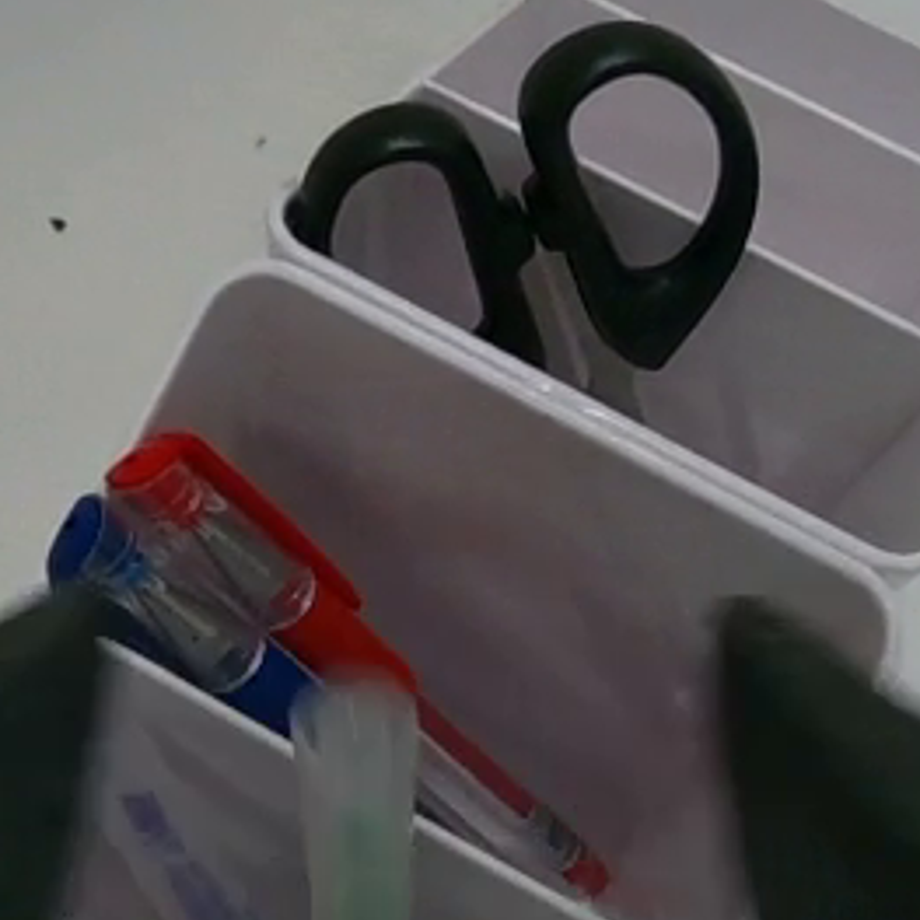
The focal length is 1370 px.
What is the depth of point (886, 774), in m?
0.09
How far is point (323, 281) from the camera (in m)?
0.17
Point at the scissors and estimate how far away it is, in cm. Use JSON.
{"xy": [641, 309], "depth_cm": 20.1}
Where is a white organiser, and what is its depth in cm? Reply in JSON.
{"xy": [547, 564], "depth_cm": 18.6}
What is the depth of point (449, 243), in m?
0.18
